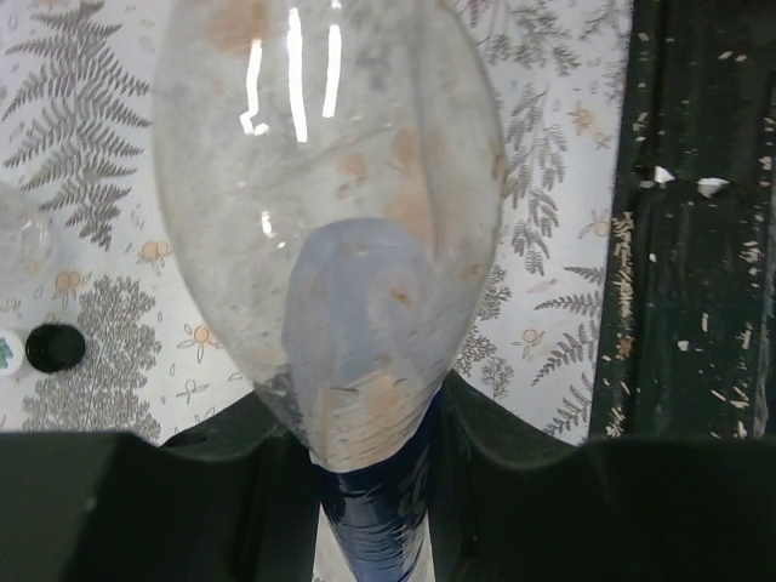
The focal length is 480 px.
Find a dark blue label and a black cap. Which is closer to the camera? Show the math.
Dark blue label: pixel (376, 506), depth ≈ 9.6 cm
Black cap: pixel (55, 348), depth ≈ 28.9 cm
Comparison: 9.6 < 28.9
Closer to the camera: dark blue label
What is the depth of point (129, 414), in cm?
28.8
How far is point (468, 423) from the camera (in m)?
0.084
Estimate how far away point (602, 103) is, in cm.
27.0
